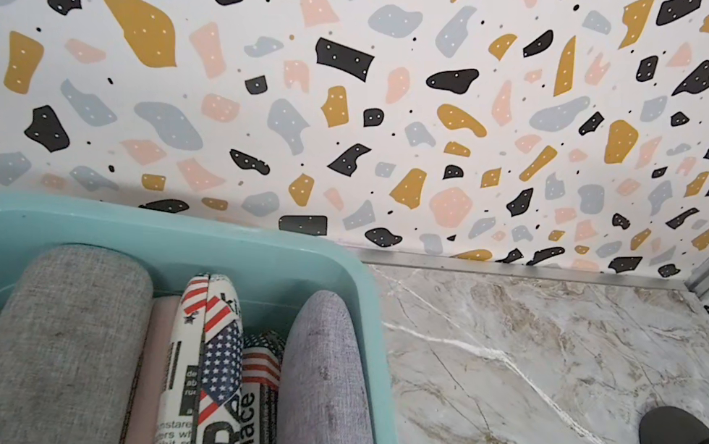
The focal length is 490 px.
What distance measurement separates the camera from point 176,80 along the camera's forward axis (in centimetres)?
43.0

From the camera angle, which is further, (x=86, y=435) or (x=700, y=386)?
(x=700, y=386)

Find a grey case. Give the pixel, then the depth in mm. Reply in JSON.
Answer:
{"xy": [19, 430], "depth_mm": 197}

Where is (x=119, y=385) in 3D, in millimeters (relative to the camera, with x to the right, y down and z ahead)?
(-108, 72, 230)

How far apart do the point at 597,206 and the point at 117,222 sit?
564 mm

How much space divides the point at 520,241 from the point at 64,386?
1.814 ft

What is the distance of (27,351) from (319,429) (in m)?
0.132

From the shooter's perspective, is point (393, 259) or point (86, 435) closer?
point (86, 435)

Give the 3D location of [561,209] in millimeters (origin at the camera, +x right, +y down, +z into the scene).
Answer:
(269, -13, 613)

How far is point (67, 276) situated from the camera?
0.846ft

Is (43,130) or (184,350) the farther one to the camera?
(43,130)

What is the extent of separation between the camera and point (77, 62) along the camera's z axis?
0.407 m

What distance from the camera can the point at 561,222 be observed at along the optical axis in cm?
63.0

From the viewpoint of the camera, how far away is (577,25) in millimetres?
447

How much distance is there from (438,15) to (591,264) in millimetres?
455

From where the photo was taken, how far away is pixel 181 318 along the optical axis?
0.838 ft

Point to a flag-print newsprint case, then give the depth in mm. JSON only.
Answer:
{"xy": [200, 408], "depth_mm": 229}

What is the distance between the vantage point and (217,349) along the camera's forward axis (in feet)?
0.810

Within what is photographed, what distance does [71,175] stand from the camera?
47.4 centimetres
